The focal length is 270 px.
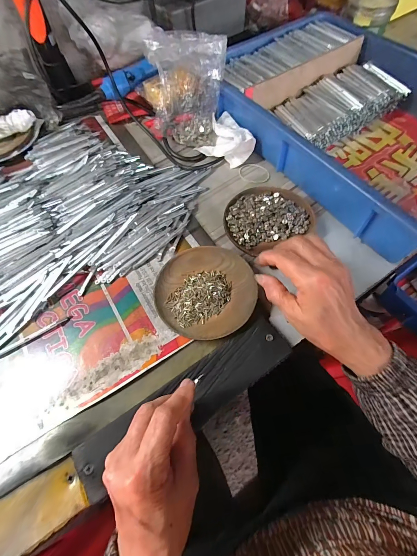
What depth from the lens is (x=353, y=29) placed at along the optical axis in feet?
1.551

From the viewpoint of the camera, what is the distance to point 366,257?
34.7cm

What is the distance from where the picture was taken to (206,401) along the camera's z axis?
0.874 ft

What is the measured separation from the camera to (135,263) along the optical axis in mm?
352

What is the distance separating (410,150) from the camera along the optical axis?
1.391 ft

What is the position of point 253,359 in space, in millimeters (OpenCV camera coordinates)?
(47, 85, 288)

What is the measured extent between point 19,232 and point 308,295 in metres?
0.345

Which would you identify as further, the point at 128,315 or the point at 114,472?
the point at 128,315

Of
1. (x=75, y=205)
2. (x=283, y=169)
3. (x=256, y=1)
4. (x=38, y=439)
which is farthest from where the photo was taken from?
(x=256, y=1)

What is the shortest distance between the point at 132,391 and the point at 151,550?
4.92 inches

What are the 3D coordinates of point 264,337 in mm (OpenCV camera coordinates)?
(60, 63, 293)

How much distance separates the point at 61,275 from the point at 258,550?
37.3cm

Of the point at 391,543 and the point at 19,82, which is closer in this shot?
the point at 391,543

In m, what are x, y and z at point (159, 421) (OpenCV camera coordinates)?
(-0.035, 0.104, 0.198)

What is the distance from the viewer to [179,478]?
0.203 m

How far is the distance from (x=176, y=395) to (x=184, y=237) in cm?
21.0

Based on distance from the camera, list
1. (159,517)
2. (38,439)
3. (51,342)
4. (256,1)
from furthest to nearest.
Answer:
(256,1), (51,342), (38,439), (159,517)

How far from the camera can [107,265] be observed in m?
0.346

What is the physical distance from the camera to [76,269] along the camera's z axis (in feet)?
1.121

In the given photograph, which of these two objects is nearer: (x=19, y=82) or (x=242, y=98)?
(x=242, y=98)

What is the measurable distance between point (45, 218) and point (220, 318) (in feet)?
0.843

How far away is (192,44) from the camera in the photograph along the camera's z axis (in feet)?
1.209

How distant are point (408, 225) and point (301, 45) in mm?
384
